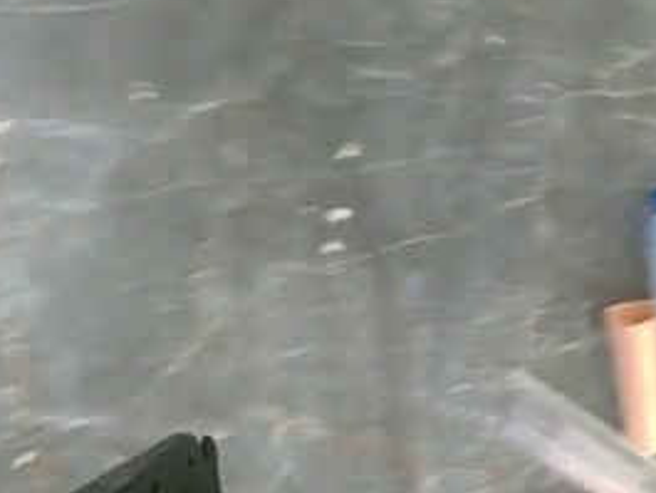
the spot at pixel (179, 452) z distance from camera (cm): 14
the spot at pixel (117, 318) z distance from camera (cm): 24
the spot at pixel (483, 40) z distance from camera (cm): 20
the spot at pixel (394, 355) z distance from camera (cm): 23
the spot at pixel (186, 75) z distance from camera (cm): 22
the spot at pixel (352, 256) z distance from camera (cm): 22
